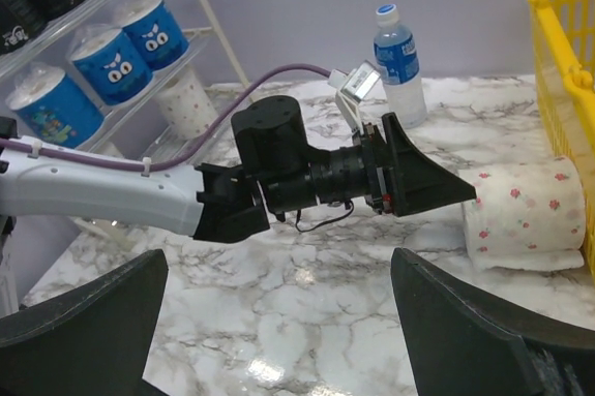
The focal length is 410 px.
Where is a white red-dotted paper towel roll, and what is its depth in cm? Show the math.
Location: (525, 220)
Edges: (519, 164), (529, 269)
Apparent size = √((529 - 519)² + (269 - 164)²) = 105 px
Real size ≈ 11.9 cm
Depth = focal length · real size / apparent size = 410 · 11.9 / 105 = 46.5 cm
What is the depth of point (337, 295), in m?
0.553
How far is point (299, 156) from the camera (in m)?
0.404
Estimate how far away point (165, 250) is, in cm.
73.8
